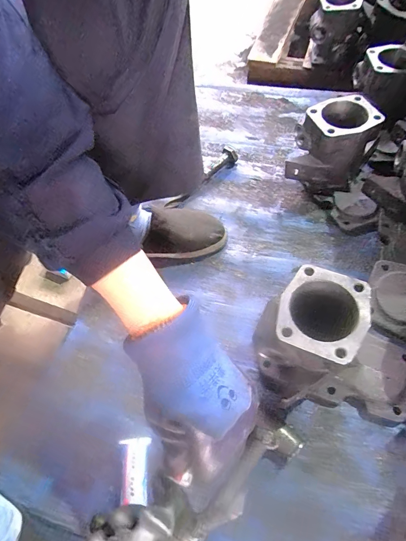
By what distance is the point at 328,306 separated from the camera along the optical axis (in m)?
0.402

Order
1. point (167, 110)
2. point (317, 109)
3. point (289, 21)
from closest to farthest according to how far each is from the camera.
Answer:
1. point (167, 110)
2. point (317, 109)
3. point (289, 21)

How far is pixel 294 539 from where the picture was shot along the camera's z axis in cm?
37.5

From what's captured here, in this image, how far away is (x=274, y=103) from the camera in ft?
2.581

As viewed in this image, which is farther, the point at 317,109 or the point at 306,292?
the point at 317,109

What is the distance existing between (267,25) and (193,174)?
0.823 meters

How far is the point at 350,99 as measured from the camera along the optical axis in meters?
0.555

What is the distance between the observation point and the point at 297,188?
636 mm

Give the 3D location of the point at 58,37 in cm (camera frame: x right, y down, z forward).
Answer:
(-11.2, -18.1, 27.2)

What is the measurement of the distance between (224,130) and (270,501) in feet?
2.208

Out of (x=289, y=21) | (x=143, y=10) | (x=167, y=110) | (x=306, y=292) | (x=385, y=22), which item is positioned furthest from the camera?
(x=289, y=21)

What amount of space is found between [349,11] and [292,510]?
0.961 metres

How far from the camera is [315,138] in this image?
21.67 inches

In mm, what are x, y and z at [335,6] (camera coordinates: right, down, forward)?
(302, -605, 772)

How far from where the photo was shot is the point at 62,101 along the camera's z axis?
0.243 meters

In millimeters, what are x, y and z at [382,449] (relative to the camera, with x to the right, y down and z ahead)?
(214, 213, 406)

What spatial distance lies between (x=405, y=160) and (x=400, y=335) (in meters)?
0.249

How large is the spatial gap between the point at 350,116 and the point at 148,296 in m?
0.491

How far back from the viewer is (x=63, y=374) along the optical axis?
0.505 m

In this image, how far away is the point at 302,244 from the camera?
0.575 m

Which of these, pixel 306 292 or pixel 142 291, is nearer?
pixel 142 291

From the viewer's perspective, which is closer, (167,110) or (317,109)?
(167,110)

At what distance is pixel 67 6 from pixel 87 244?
173mm
